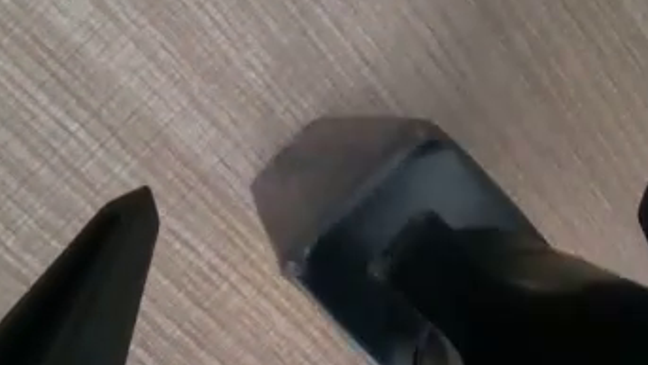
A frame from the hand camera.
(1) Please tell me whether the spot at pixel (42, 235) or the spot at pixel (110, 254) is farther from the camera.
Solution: the spot at pixel (42, 235)
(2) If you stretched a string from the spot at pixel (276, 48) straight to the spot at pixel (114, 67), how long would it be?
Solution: 4.7cm
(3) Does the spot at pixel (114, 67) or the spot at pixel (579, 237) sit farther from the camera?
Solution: the spot at pixel (579, 237)
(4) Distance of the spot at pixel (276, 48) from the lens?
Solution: 18.7cm
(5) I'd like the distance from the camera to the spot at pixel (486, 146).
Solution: 20.0cm
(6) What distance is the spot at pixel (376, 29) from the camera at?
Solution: 19.2cm
